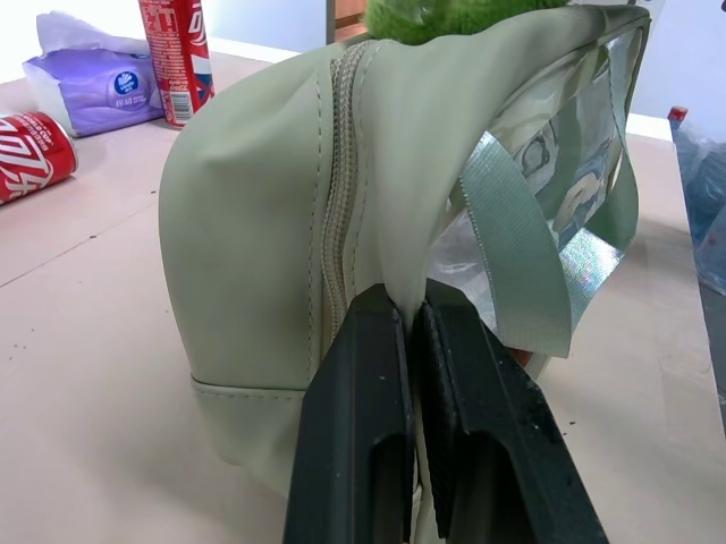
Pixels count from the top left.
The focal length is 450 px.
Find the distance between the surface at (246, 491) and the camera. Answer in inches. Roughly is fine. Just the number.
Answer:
7
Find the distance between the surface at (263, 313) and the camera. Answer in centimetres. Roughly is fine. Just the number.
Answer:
12
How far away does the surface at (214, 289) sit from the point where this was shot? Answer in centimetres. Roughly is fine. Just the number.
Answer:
11
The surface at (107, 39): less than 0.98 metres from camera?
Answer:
Yes
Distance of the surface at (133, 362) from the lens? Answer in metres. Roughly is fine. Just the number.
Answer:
0.22
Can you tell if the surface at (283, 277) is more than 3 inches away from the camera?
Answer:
Yes
